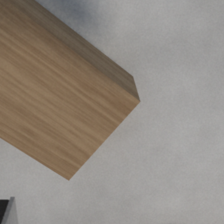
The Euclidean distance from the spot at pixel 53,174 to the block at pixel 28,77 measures 2.9 inches.
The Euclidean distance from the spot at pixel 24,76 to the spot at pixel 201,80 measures 3.4 inches.
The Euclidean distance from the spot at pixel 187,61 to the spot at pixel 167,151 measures 2.0 inches.
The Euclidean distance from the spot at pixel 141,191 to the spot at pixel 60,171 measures 2.5 inches.
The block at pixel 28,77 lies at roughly 5.4 inches from the camera.
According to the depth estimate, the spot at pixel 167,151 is 7.5 inches from the camera.
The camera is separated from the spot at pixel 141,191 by 7.9 inches.
